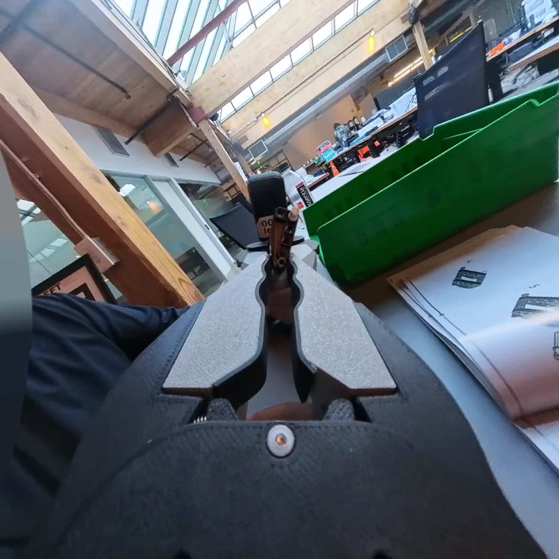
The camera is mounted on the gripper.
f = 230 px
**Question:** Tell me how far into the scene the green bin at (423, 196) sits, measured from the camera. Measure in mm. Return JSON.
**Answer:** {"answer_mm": 273}

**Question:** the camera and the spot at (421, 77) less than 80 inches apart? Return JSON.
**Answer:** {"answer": true}

